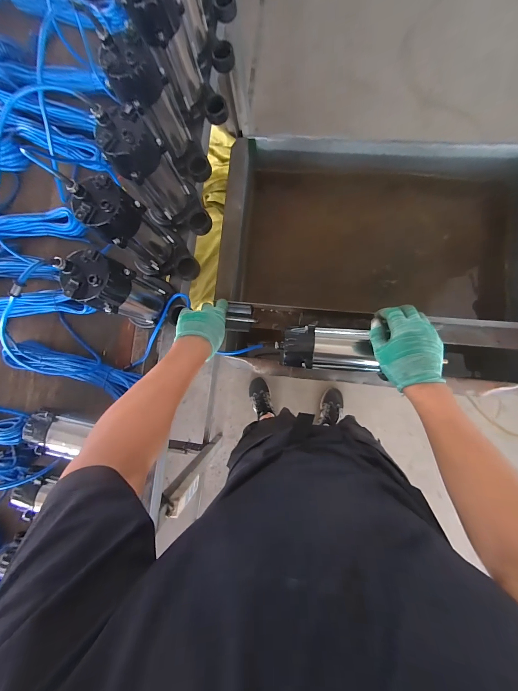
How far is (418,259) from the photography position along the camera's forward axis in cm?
81.5

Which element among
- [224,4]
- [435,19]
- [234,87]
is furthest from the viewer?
[435,19]

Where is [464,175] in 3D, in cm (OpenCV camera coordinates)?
(52.1, -43.1, 69.1)

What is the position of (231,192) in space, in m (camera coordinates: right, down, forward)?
(-0.067, -0.371, 0.659)

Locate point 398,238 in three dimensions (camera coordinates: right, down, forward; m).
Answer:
(0.404, -0.311, 0.787)

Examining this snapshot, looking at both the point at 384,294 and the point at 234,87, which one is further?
the point at 234,87

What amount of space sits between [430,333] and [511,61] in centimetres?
206.6

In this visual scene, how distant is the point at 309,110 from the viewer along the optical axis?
1579 mm

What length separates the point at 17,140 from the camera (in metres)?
0.678

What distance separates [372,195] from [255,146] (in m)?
0.337

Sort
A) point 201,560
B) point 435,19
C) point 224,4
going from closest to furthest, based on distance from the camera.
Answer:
1. point 201,560
2. point 224,4
3. point 435,19

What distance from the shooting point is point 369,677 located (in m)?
0.151

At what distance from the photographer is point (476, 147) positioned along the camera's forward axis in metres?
0.651

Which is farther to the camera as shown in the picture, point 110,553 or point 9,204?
point 9,204

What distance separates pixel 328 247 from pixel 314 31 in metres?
1.615

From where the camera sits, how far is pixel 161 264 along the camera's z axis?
63.0cm

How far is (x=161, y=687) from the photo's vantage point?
0.156 metres

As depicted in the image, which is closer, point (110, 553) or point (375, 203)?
point (110, 553)

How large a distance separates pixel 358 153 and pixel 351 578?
2.777ft

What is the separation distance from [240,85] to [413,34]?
1214 mm

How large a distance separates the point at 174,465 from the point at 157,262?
0.936 m

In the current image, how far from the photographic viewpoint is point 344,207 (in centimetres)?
77.3

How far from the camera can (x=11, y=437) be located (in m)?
0.622
